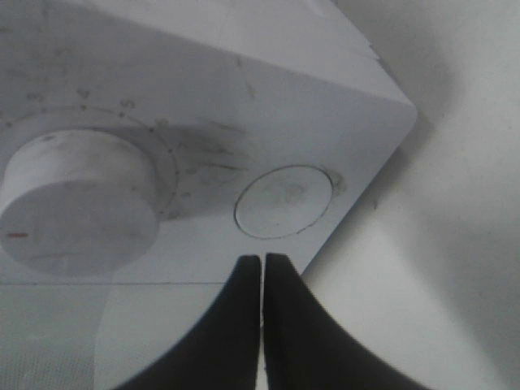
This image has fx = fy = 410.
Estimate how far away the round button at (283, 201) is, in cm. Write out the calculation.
Real size ≈ 3.6 cm
Edges: (236, 221), (332, 182)
Apparent size = √((332 - 236)² + (221 - 182)²) = 104 px
Depth = focal length × real size / apparent size = 410 × 3.6 / 104 = 14.2 cm
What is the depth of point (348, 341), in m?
0.074
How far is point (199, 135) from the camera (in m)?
0.110
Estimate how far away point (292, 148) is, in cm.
12.3
